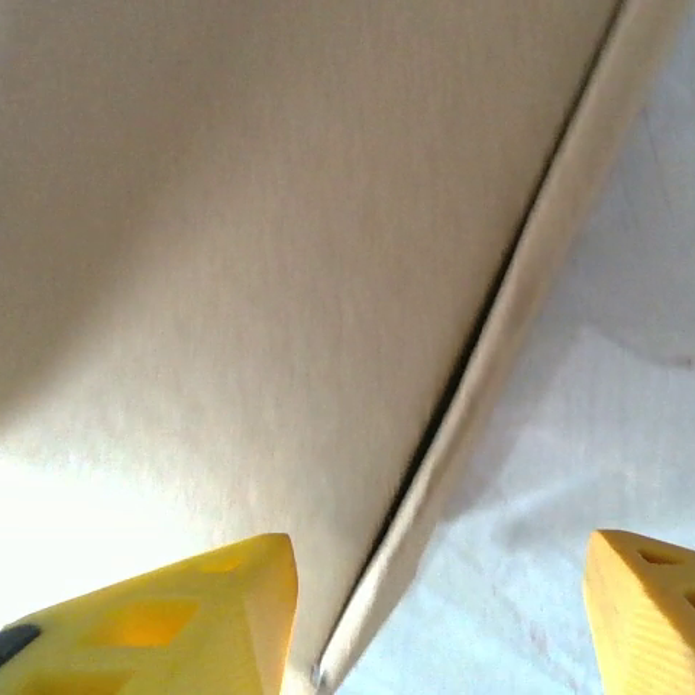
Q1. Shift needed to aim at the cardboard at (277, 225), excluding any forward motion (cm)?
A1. Left 3.3 cm, then up 4.4 cm

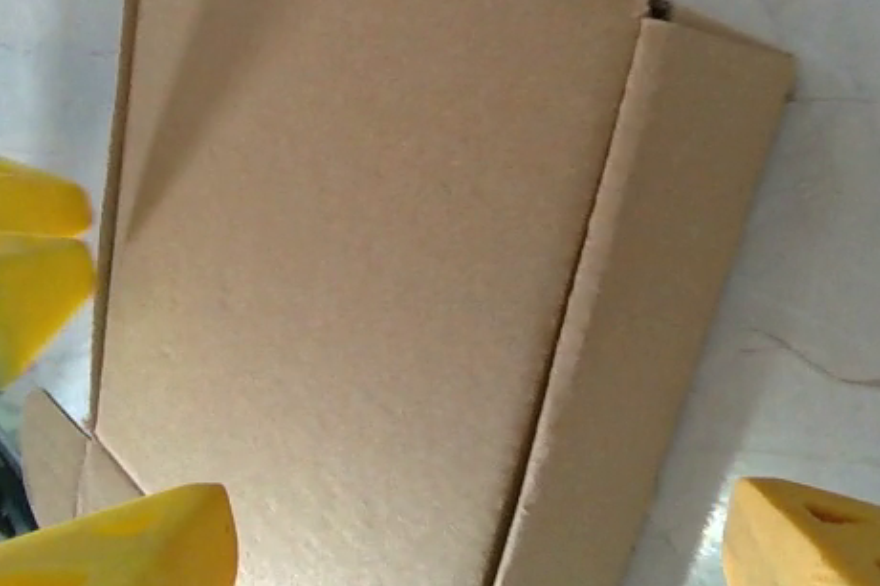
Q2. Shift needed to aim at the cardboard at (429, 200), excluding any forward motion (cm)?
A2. Left 0.8 cm, then up 2.3 cm

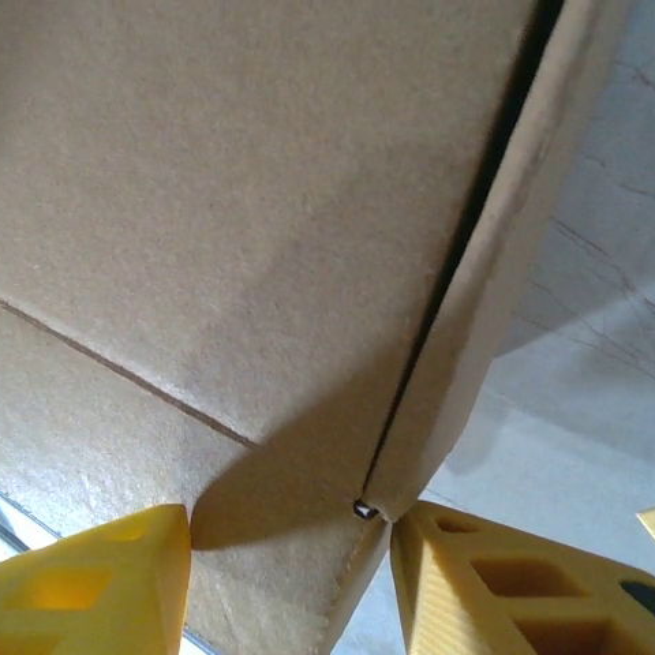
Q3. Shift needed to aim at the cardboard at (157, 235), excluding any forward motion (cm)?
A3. Left 1.8 cm, then up 5.1 cm

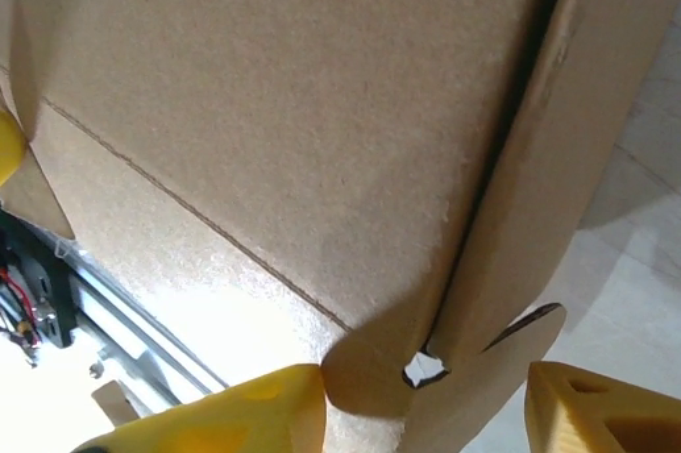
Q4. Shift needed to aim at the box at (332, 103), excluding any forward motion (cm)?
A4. Left 1.2 cm, then up 5.3 cm

